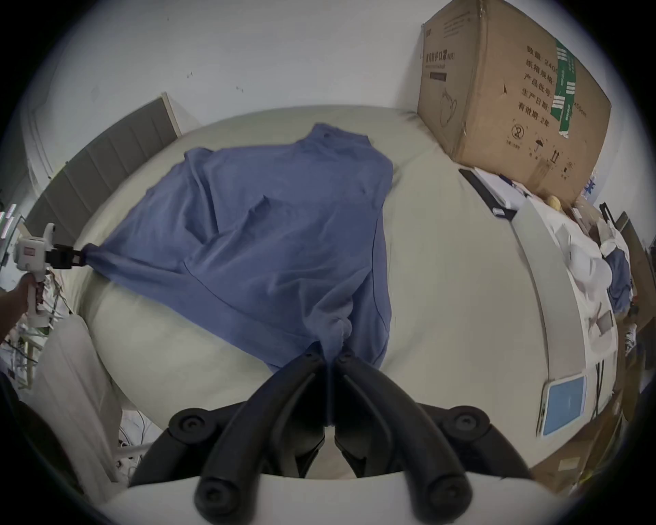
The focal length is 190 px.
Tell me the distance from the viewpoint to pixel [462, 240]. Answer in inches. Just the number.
9

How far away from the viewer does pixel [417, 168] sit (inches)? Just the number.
13

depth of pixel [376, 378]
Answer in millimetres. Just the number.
69

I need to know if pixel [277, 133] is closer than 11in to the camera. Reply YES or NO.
NO

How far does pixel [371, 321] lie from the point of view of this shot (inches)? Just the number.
6

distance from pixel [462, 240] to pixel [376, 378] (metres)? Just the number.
0.24

